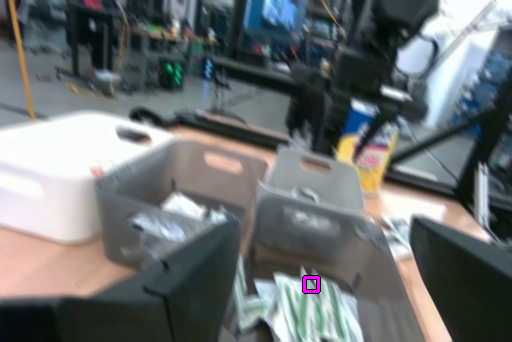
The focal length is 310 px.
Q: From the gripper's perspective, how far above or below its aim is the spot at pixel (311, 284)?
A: down: 17.5 cm
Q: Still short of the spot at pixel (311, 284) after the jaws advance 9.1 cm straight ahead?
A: yes
